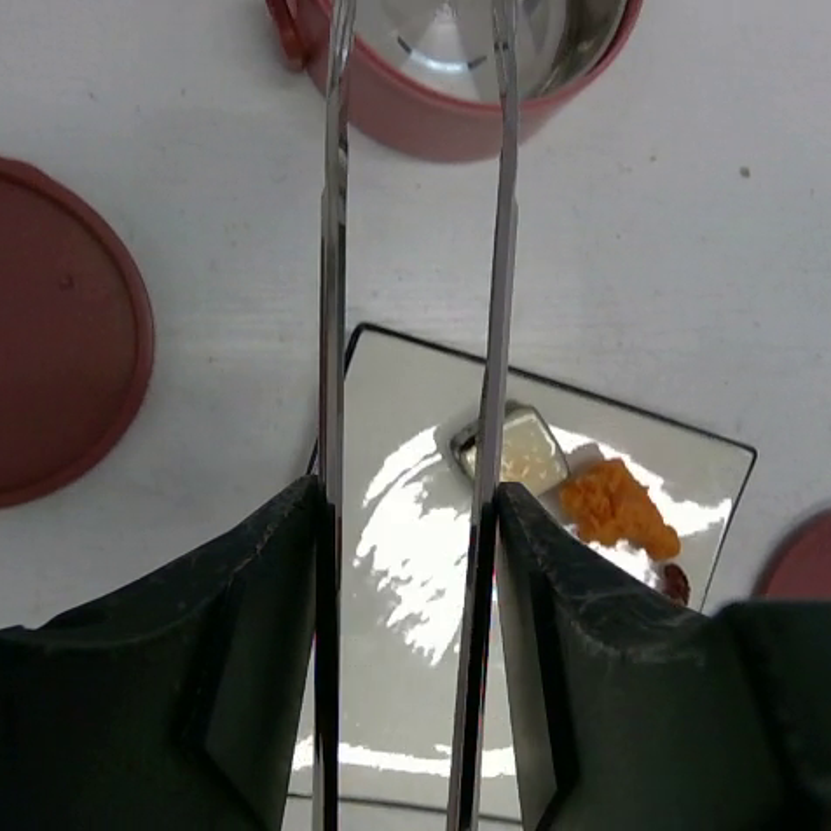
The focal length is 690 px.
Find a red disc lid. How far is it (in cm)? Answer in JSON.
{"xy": [18, 299], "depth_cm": 28.2}
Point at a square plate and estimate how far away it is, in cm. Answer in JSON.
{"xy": [414, 390], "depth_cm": 31.4}
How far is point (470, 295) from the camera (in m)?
0.334
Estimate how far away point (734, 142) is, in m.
0.365
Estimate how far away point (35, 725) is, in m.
0.051
